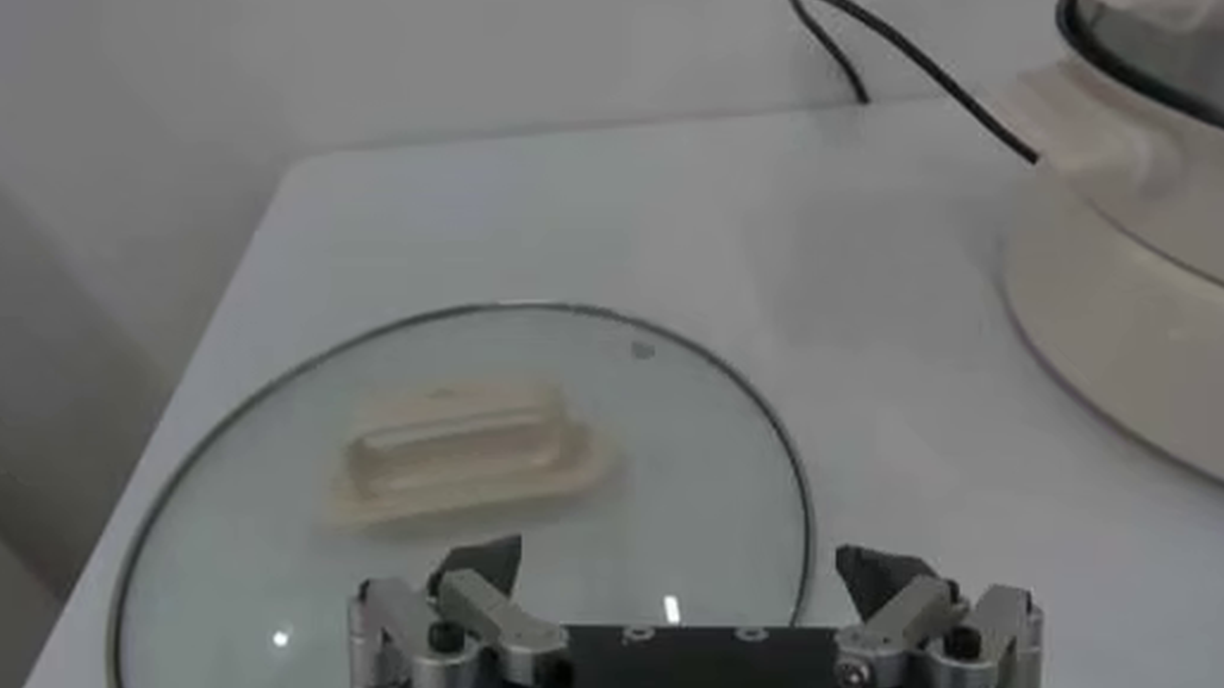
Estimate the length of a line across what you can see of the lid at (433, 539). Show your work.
True size ≈ 28.6 cm
Opposite edges: (115, 675), (761, 400)
Size in the image = √((761 - 115)² + (675 - 400)²) = 702 px
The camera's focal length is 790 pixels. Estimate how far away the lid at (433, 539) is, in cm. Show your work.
Depth = focal length · true size / size in the image = 790 · 28.6 / 702 = 32.2 cm
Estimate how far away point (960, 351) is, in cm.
40.8
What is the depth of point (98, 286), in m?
0.662
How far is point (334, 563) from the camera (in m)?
0.320
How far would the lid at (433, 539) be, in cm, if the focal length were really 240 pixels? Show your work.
Depth = focal length · true size / size in the image = 240 · 28.6 / 702 = 9.8 cm
